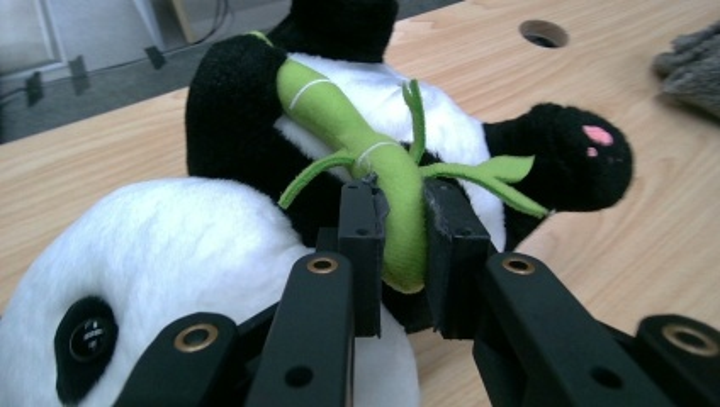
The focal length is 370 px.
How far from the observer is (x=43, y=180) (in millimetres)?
236

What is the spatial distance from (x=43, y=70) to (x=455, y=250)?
5.481 feet

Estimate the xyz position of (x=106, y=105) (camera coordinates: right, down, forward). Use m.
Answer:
(-0.808, -0.311, 1.169)

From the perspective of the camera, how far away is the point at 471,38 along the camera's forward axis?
0.350 m

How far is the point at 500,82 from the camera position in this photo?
31.5 cm

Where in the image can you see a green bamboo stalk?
(374, 153)

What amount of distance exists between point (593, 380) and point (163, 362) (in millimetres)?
59

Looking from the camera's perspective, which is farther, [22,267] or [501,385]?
[22,267]

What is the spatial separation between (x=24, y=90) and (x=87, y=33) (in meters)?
0.347

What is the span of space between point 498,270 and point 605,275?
0.191 m

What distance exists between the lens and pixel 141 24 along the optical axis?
1.427m

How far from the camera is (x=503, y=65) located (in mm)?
329

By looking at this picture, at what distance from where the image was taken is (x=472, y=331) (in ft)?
0.274

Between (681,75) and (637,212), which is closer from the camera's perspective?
(637,212)

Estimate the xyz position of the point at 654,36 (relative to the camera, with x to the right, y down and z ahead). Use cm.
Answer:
(30.1, -16.9, 37.0)

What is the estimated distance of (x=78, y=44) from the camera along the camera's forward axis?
1.336 meters

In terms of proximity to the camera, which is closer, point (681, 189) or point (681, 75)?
point (681, 189)

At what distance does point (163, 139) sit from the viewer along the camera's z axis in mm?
260
